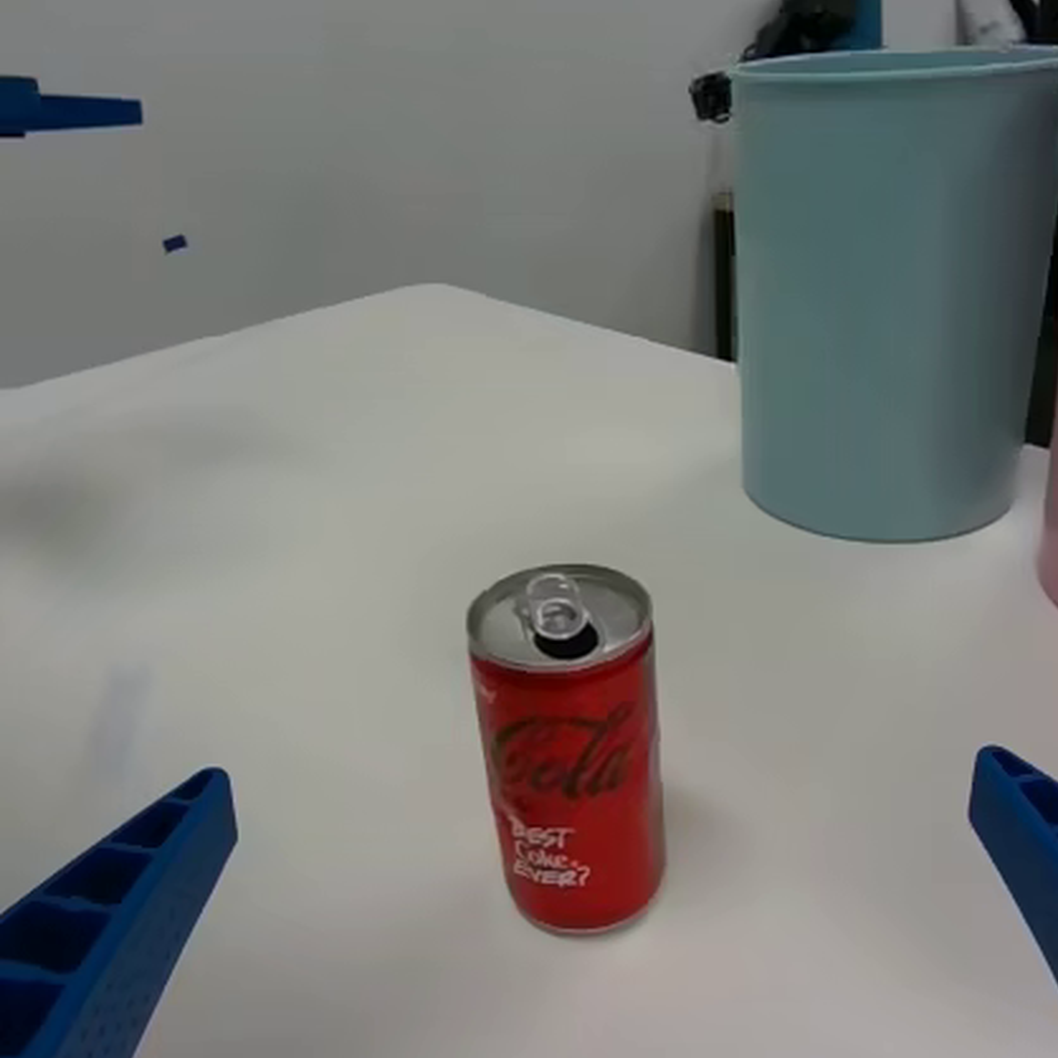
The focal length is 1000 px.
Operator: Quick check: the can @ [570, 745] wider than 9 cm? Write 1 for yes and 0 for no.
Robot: 0
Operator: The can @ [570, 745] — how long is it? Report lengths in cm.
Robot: approximately 11.0 cm
